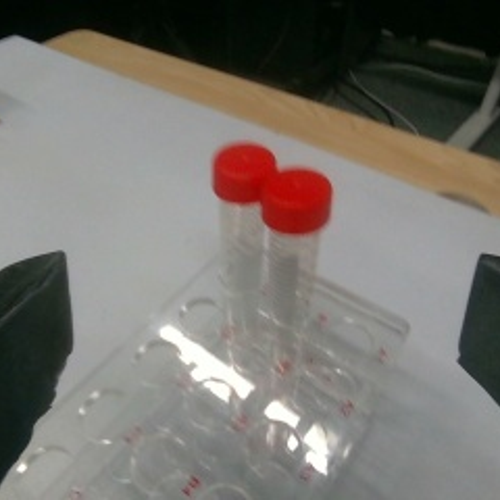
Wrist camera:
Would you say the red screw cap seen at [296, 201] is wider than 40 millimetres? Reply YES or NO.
NO
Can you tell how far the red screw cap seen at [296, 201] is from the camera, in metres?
about 0.127 metres
